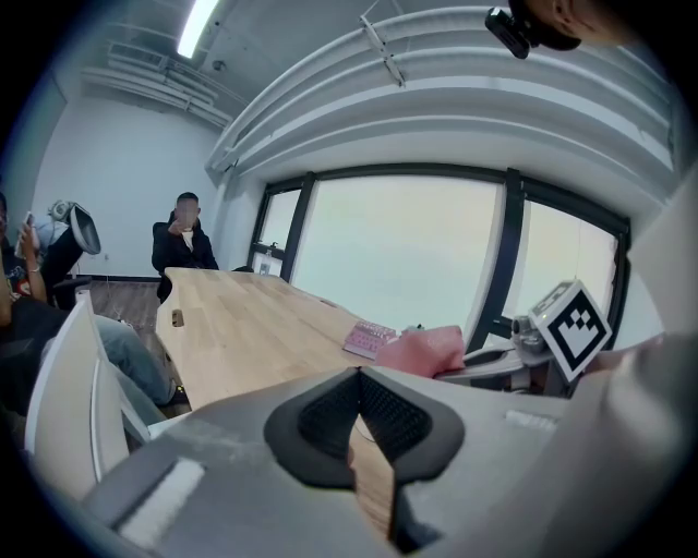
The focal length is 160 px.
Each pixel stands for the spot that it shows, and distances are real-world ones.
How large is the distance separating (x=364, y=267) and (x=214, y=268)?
1.268 metres

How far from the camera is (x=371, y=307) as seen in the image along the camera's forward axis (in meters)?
1.171

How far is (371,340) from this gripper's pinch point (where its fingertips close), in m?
0.429

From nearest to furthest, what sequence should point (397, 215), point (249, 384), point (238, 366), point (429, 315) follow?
point (249, 384)
point (238, 366)
point (429, 315)
point (397, 215)

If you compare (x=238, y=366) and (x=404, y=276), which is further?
(x=404, y=276)

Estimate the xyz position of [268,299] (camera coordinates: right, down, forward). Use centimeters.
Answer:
(-39.4, 7.0, 70.8)

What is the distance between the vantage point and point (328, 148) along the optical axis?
1001 mm

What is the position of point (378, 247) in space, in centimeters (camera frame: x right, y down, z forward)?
(17.6, -25.7, 114.4)

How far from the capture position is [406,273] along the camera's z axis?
1041mm

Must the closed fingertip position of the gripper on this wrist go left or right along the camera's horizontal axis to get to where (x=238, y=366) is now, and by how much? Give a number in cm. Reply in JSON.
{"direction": "left", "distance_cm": 24.8}

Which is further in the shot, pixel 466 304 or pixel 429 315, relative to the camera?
pixel 429 315

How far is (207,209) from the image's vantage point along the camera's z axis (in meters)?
2.049

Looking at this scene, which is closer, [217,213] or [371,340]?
[371,340]

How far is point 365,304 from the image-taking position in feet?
3.921

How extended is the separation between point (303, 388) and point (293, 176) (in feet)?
6.798

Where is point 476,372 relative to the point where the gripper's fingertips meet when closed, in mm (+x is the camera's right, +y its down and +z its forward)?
(122, 41, 30)

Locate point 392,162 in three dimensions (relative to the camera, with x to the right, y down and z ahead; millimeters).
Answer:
(276, -886, 1025)

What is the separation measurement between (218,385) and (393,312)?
1005mm

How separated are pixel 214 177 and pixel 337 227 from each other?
8.531 ft

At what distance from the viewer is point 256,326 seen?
1.491ft

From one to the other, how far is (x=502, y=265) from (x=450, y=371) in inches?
33.20

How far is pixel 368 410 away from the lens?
87 millimetres

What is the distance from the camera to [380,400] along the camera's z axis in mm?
78

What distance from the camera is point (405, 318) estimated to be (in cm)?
103.8

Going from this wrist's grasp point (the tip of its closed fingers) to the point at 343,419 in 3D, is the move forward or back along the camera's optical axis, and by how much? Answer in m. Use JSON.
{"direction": "back", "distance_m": 0.032}

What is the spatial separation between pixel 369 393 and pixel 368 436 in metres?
0.205

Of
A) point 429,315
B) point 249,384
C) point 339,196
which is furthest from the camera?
point 339,196
